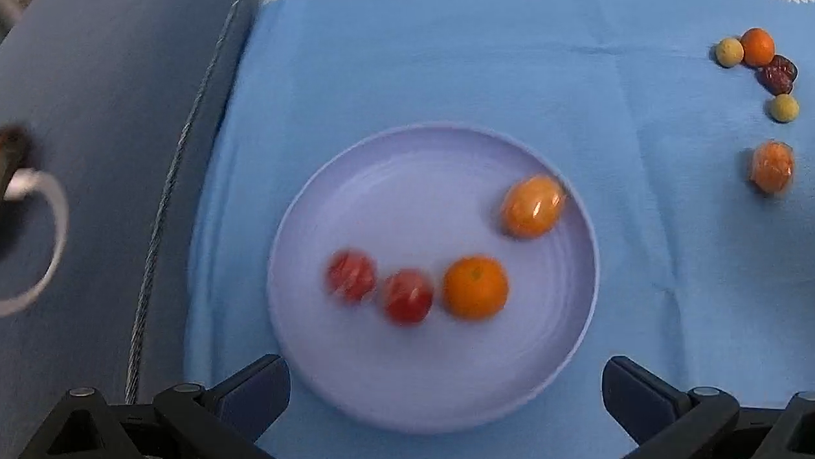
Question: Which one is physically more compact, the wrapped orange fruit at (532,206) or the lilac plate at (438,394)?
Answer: wrapped orange fruit

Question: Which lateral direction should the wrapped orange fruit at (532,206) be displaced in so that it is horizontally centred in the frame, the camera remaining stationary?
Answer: left

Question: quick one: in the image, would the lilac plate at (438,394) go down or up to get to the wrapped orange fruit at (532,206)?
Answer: up

